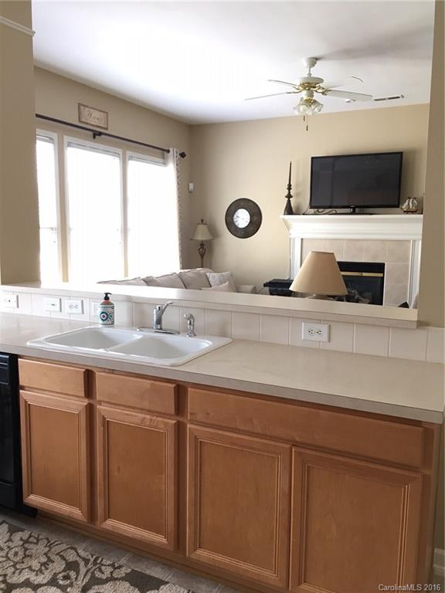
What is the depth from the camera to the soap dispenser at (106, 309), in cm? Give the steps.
Opposite edges: (106, 292), (106, 326)
Actual size parallel to the image plane ≈ 18.7 cm
Size in pixels = 326 − 292 = 34 px
Focal length ≈ 500 px
Distance from the camera = focal length × actual size ÷ size in pixels = 500 × 18.7 ÷ 34 = 275.0 cm
